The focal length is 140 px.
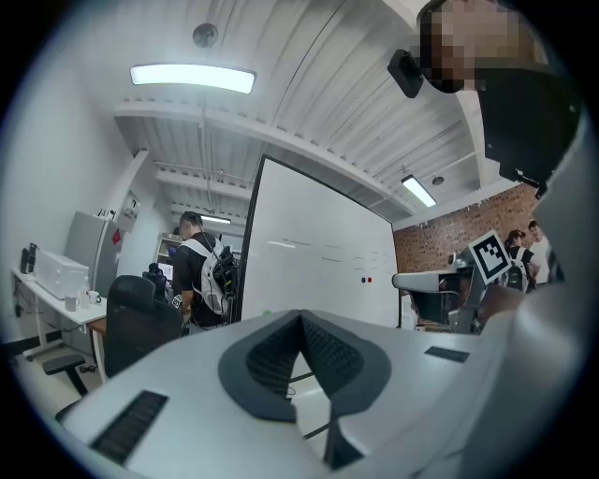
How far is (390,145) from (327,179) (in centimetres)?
124.0

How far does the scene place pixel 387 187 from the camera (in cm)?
257.0

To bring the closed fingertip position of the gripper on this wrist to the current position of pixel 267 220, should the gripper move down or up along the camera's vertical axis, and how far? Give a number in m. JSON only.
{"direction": "up", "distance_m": 0.119}

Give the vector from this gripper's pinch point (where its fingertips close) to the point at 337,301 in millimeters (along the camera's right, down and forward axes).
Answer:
(167, 243, 500)

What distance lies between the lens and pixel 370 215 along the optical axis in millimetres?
992

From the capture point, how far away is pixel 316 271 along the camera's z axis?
0.59 meters

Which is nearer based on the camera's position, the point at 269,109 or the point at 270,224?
the point at 270,224

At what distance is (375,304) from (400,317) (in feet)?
1.64

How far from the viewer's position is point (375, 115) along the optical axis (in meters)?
1.28

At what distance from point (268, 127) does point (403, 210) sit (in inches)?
146.67

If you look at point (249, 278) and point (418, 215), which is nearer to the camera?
point (249, 278)

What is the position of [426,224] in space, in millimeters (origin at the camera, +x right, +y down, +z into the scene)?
(3177, -345, 2842)

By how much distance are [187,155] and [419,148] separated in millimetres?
3783

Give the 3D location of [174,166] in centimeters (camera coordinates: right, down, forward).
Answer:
(-237.7, -136.9, 199.5)

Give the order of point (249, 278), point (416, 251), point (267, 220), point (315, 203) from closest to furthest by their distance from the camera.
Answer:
point (249, 278) → point (267, 220) → point (315, 203) → point (416, 251)

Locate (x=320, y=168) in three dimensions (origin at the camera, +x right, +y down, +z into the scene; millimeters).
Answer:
(365, -1202, 2302)

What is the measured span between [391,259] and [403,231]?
3063 millimetres

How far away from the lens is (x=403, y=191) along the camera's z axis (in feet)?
8.70

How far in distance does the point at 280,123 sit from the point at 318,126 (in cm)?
49.6

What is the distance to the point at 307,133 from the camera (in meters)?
1.65

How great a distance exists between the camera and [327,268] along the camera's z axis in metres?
0.62

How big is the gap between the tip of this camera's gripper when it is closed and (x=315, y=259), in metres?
0.50

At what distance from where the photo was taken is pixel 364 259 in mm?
812

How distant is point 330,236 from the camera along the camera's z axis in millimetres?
687

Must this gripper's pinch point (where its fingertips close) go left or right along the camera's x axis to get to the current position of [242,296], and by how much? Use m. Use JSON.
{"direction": "left", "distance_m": 0.184}

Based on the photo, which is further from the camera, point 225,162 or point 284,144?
point 225,162

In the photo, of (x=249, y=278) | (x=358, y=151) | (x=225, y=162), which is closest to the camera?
(x=249, y=278)
